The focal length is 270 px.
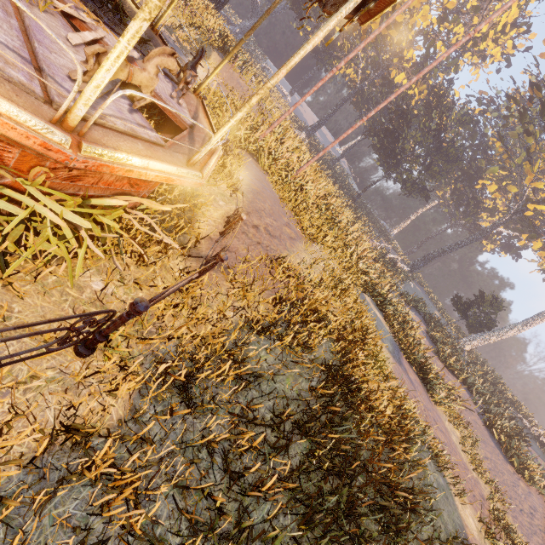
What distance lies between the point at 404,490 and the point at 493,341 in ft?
102

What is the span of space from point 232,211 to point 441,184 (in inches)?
2149

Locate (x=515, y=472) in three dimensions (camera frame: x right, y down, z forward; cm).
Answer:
(1161, 953, 1301)

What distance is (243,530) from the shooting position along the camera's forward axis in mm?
2975

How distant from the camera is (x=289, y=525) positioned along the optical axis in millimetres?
3393

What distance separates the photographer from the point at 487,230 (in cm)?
3472

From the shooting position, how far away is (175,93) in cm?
548

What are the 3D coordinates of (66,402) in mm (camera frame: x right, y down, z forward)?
(-2179, 1376, 2887)

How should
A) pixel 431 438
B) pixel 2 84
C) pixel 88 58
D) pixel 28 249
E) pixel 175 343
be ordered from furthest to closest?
pixel 431 438 > pixel 175 343 > pixel 28 249 > pixel 88 58 > pixel 2 84

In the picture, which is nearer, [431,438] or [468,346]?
[431,438]

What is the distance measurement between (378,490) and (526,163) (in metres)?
39.5

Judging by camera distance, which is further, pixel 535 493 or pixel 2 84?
pixel 535 493

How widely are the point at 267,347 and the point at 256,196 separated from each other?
202 inches

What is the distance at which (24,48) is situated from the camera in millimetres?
2770

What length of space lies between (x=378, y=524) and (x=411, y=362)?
909cm

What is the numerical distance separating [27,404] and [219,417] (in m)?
2.15

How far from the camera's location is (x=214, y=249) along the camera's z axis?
5570 millimetres

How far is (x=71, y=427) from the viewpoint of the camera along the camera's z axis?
2586mm

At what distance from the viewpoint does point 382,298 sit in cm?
1370

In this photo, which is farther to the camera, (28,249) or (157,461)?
(28,249)

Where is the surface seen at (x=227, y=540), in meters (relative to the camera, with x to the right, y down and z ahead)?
(-0.45, 2.67, 2.72)

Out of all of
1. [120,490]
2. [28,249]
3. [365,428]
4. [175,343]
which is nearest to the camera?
[120,490]

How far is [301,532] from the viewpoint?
3.16m
